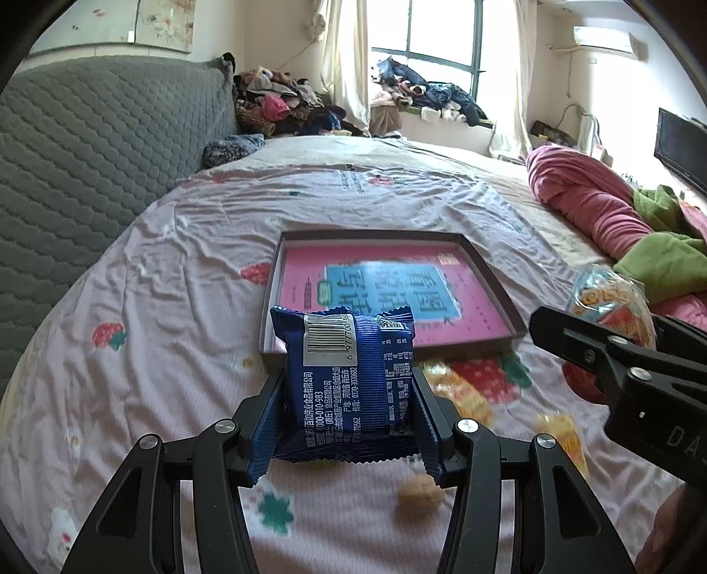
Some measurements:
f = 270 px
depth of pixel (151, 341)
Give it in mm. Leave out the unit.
266
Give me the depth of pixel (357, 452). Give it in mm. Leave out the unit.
100
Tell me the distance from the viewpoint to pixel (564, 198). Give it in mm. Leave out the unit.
638
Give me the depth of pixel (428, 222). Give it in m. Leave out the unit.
0.500
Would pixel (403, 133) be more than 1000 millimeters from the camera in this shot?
Yes.
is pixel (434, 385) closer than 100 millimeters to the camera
No.
